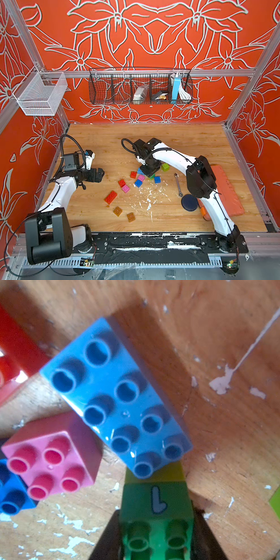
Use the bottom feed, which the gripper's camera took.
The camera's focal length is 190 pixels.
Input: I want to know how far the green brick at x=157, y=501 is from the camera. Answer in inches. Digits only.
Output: 3.4
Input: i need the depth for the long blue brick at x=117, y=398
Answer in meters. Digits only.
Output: 0.072
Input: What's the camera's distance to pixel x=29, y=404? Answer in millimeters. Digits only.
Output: 102
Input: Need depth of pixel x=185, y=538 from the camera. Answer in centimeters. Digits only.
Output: 7.9
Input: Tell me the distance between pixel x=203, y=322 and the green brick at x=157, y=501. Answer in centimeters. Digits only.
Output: 7.7
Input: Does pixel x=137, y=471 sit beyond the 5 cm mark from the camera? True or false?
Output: true
